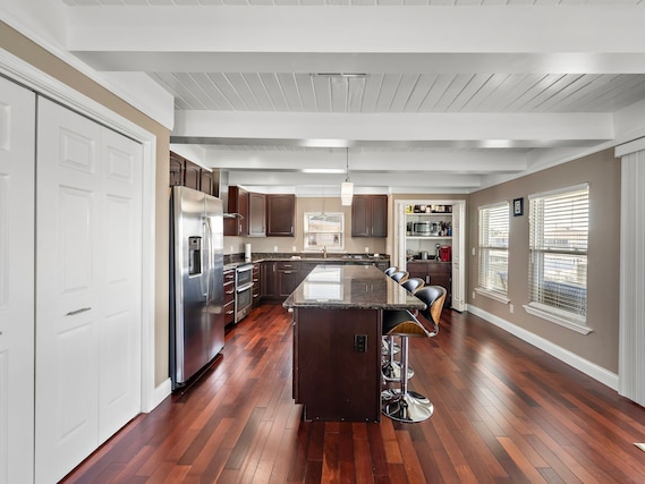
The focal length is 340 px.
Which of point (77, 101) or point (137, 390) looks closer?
point (77, 101)

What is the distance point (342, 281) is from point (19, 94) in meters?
2.64

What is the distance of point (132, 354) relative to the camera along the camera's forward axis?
99.4 inches

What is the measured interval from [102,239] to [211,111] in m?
1.66

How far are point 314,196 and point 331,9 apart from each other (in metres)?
5.71

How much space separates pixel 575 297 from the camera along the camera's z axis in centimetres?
366

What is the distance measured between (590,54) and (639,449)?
2.45m

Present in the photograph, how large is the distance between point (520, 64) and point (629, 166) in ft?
6.23

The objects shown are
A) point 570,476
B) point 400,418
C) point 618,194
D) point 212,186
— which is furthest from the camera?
point 212,186

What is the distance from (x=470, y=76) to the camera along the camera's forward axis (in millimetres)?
2419

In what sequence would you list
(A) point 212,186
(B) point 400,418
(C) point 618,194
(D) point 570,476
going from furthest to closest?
(A) point 212,186 → (C) point 618,194 → (B) point 400,418 → (D) point 570,476

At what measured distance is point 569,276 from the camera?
376 centimetres

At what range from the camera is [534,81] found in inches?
97.1

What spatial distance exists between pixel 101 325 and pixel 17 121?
1240 millimetres

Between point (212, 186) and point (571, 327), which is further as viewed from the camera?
point (212, 186)

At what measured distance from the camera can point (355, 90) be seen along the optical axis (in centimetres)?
272

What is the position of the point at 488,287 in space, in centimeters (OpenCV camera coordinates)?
(286, 78, 573)

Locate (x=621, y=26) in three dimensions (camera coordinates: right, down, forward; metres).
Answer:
(1.59, -1.15, 1.74)

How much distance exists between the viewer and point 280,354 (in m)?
3.93

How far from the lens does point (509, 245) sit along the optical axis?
4.96 metres

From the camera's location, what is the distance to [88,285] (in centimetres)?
210

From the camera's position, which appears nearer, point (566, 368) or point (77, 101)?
point (77, 101)

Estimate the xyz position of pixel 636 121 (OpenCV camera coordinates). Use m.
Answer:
(2.69, -1.03, 2.79)
